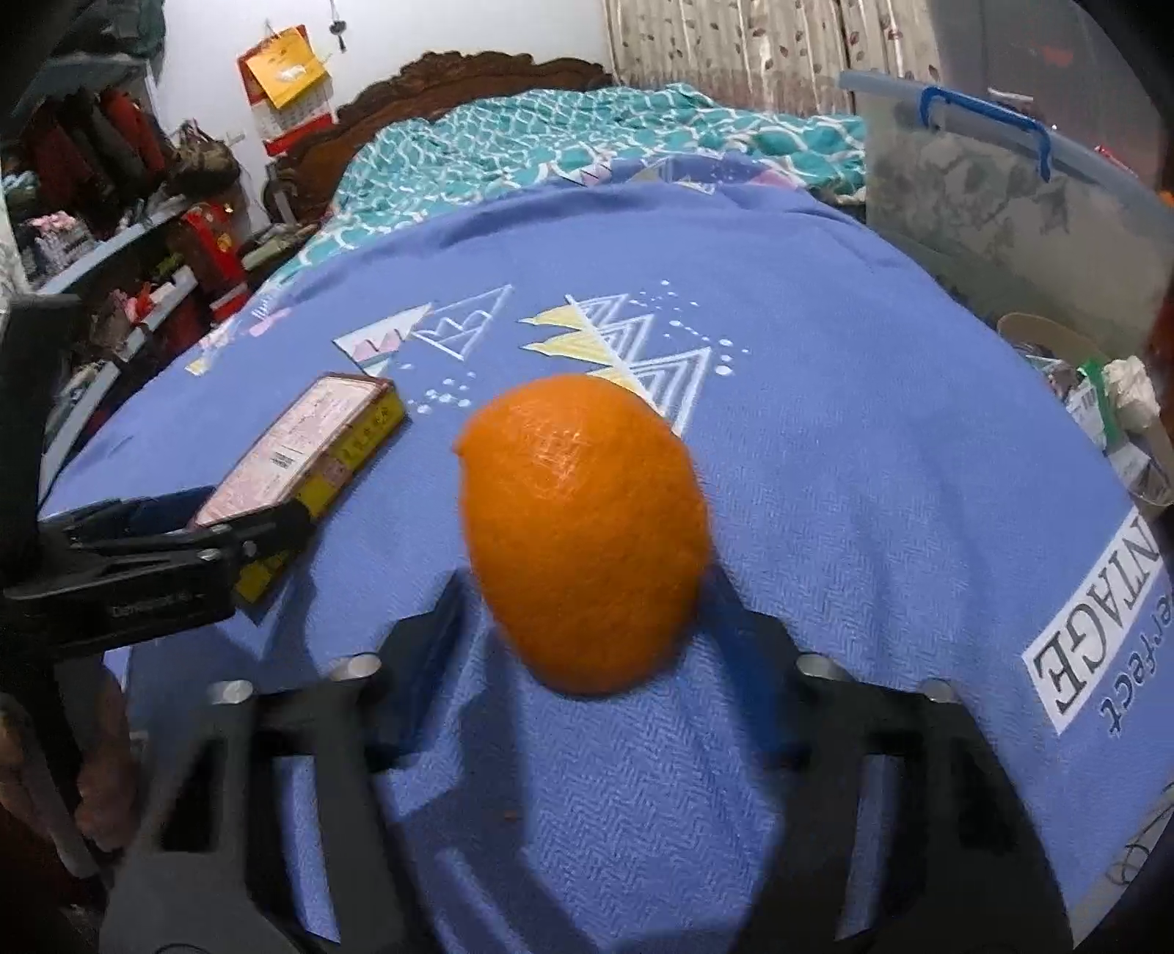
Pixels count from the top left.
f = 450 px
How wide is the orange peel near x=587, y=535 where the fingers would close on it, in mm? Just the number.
61
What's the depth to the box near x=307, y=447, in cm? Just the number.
17.0
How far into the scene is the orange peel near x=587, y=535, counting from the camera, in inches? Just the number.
3.8
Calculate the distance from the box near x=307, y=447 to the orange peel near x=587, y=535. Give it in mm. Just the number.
144
